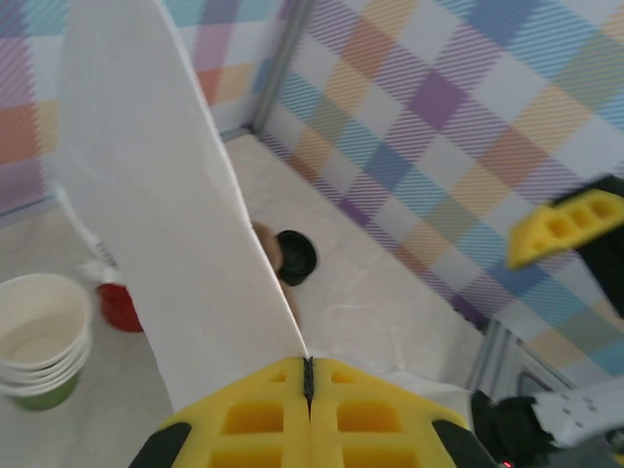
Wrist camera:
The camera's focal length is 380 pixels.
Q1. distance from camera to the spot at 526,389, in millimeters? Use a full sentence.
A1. In camera coordinates, the spot at 526,389 has a depth of 765 mm.

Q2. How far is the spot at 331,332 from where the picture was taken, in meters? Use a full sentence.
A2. The range from the camera to the spot at 331,332 is 0.660 m.

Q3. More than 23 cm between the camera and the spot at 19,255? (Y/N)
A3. Y

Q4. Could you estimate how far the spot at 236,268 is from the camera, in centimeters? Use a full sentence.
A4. The estimated depth of the spot at 236,268 from the camera is 12.4 cm.

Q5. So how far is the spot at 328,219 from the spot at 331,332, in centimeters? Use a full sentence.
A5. The 3D distance between the spot at 328,219 and the spot at 331,332 comes to 27.5 cm.

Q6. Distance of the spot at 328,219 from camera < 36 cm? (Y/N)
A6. N

